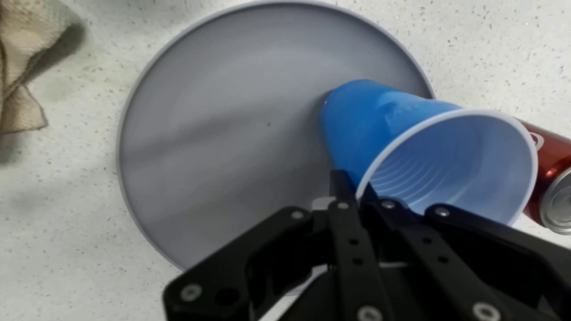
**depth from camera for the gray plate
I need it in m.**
0.26

